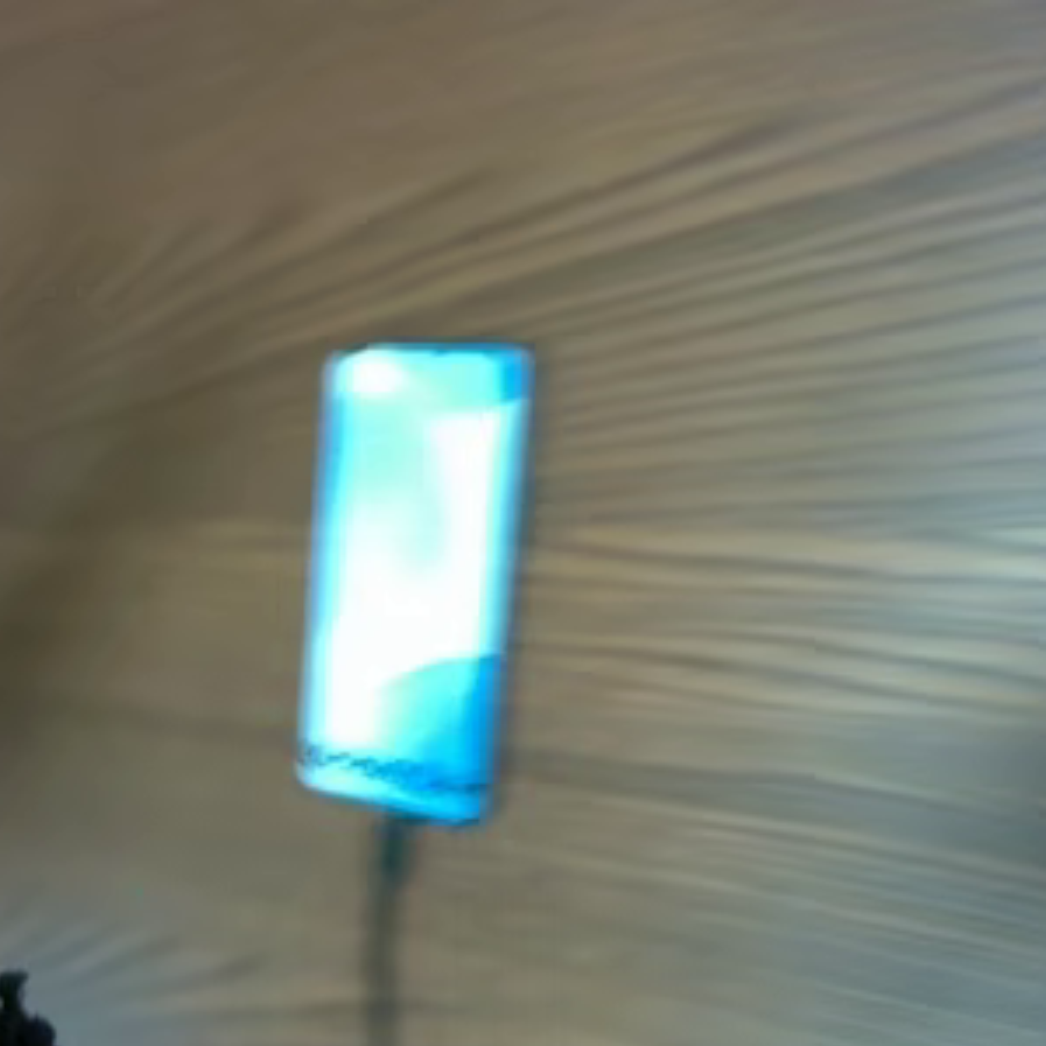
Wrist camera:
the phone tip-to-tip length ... 160 millimeters
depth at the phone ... 380 millimeters
